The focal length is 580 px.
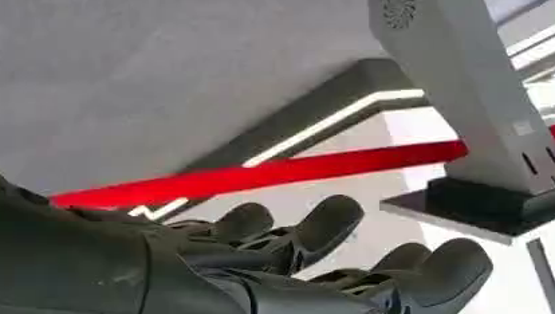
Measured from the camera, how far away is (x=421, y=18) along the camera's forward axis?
121.1 centimetres

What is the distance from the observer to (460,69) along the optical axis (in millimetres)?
1146

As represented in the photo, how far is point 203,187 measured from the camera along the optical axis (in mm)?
891

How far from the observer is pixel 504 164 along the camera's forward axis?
1.111 m
